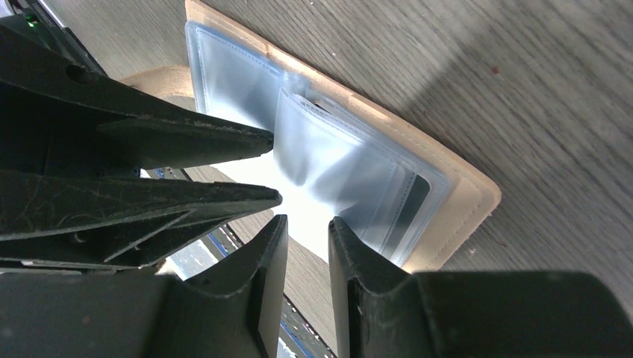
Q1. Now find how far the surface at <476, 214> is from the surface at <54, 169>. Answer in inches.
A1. Approximately 6.1in.

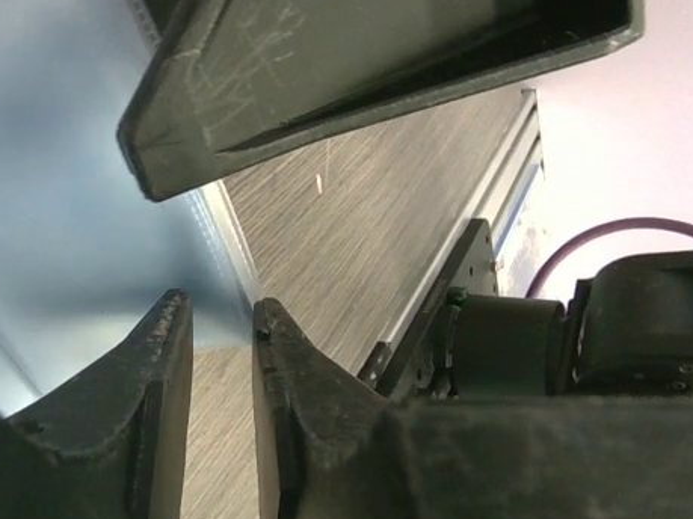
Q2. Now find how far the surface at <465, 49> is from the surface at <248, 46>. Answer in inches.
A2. Approximately 1.5in.

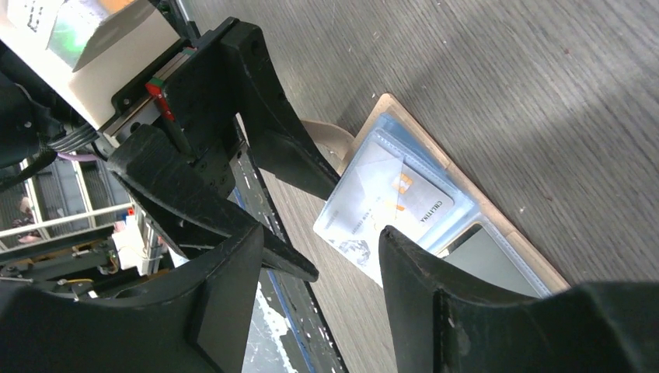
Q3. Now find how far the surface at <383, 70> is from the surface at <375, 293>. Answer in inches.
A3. Approximately 6.1in.

